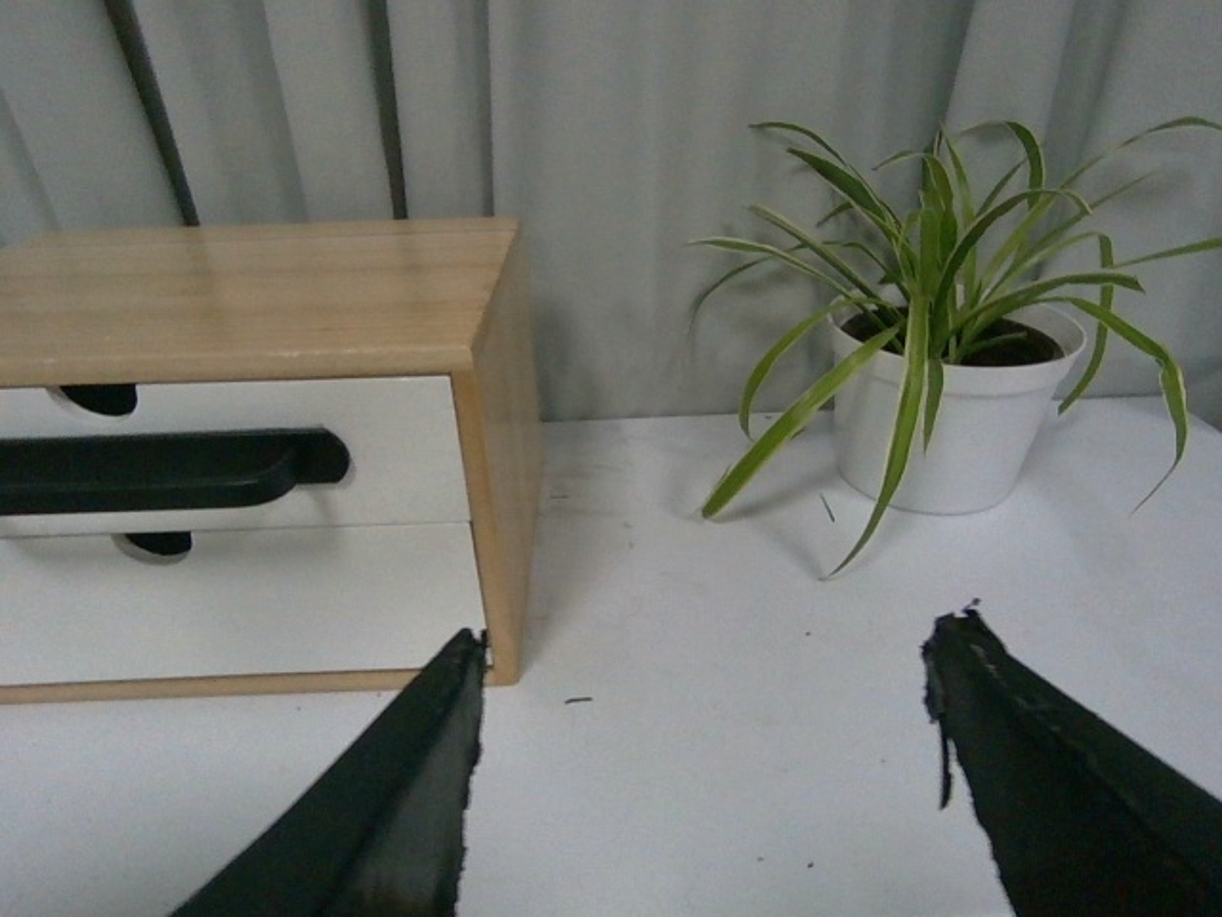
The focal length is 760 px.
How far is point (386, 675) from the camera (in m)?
0.43
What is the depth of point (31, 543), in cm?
36.7
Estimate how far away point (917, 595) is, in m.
0.49
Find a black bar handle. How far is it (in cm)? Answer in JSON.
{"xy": [235, 467], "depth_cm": 32.7}
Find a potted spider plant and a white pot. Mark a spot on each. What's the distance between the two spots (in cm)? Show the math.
Potted spider plant: at (948, 306), depth ≈ 53.8 cm
White pot: at (995, 405), depth ≈ 50.5 cm
Gap in the image plane ≈ 7.5 cm
Depth gap = 53.8 - 50.5 = 3.3 cm
Straight-line distance = √(gap in the image plane² + depth gap²) = √(7.5² + 3.3²) = 8.2 cm
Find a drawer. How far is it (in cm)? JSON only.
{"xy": [273, 600], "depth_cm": 39.3}
